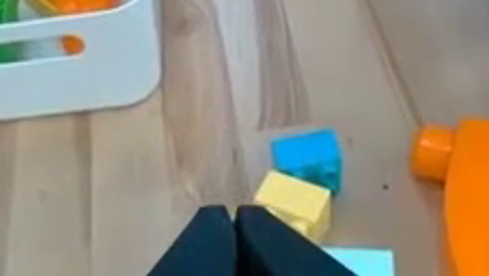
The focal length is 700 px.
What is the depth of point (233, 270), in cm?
8.3
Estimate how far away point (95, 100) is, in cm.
42.4
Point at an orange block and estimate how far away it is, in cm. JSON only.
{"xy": [479, 158], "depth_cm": 33.2}
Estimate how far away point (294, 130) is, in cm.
40.0
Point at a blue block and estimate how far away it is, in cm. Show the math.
Location: (306, 158)
Endpoints: (274, 161), (341, 161)
Span in the image = 341 - 274 = 67 px
True span ≈ 3.3 cm
Distance from the camera = focal length × true span / span in the image = 700 × 3.3 / 67 = 34.5 cm
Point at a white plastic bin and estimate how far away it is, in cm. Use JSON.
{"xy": [48, 85], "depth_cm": 41.2}
